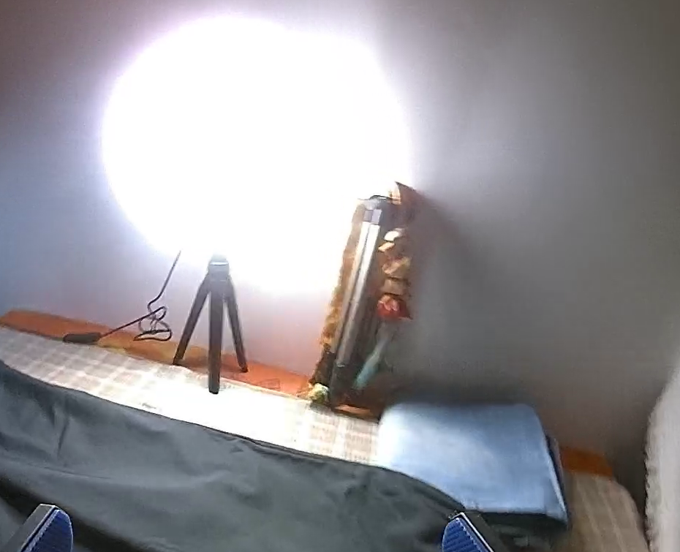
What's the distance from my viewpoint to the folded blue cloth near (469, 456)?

564 millimeters.

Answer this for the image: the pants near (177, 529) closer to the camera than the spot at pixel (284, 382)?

Yes.

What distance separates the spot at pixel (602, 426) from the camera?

789 millimeters.

